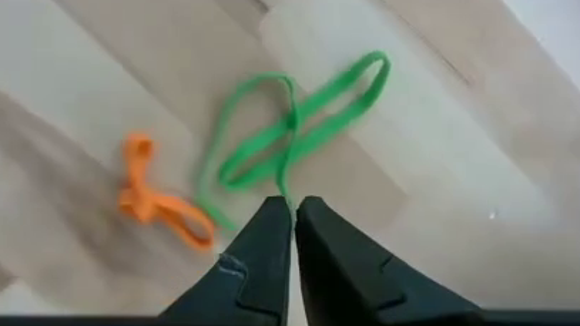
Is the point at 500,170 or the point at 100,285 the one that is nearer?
the point at 100,285

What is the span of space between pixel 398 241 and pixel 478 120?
0.062 meters

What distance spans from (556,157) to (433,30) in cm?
7.9

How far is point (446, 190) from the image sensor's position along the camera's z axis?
0.665 feet

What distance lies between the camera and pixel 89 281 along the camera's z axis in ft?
0.586

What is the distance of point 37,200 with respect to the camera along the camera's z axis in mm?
171

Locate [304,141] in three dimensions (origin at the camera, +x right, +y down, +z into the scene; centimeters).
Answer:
(0.5, -0.9, 18.7)

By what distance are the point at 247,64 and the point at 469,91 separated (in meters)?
0.095

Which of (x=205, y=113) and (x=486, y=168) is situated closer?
(x=205, y=113)

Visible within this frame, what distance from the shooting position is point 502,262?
21.2cm

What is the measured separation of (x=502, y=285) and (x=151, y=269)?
0.152 meters

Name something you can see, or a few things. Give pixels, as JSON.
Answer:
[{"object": "green rubber band", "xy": [294, 133]}, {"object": "small orange rubber band", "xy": [160, 205]}]

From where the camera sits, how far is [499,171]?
20.6 centimetres

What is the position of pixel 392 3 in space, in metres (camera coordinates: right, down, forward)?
(0.041, -0.065, 0.189)

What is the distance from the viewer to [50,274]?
0.175m

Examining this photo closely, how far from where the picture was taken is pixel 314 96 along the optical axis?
186 millimetres

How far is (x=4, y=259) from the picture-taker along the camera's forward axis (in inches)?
6.75
